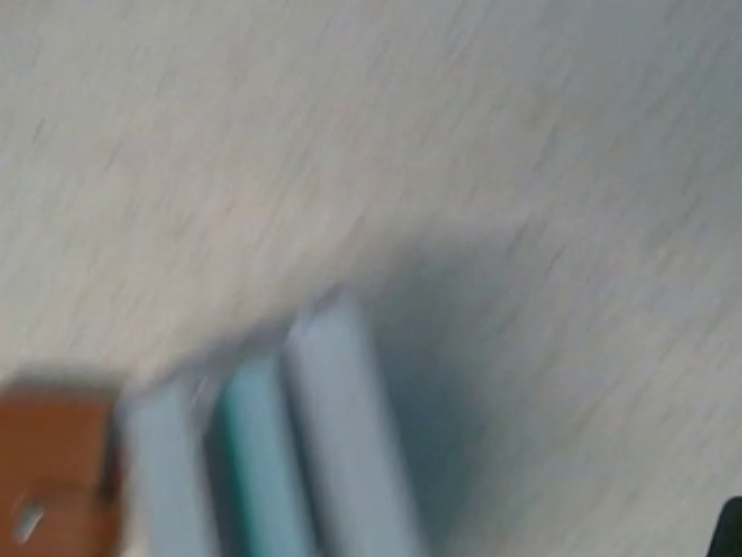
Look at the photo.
If the photo were mistakenly rotated 180 degrees and then flipped left-to-right, which side of centre would the holder at column 25, row 519 be on, left or right? Answer: left
To keep a napkin apart from the holder at column 25, row 519, which side of the photo, left or right, should it be placed on? Answer: right
